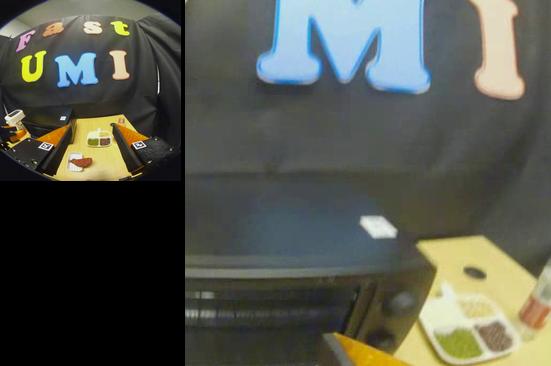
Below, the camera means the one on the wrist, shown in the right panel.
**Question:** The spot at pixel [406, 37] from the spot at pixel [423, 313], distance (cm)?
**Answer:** 56.9

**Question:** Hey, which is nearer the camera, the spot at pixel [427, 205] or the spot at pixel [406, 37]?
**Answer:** spot at pixel [406, 37]

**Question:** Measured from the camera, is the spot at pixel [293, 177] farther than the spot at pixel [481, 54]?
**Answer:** no

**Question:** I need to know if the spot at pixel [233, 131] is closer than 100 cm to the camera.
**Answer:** yes

